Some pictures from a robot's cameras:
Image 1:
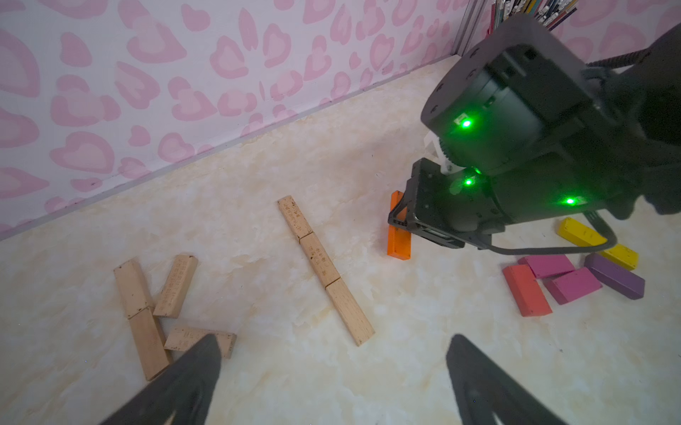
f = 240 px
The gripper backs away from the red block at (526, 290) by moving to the left.
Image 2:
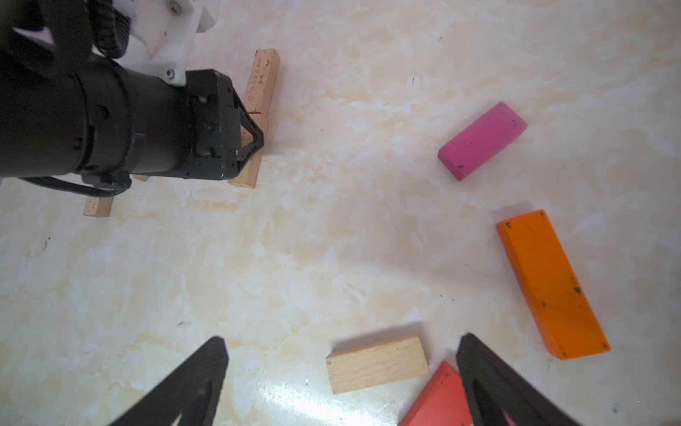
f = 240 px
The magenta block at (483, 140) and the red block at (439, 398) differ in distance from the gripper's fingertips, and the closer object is the red block.
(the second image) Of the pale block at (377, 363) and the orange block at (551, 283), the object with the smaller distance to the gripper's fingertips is the pale block.
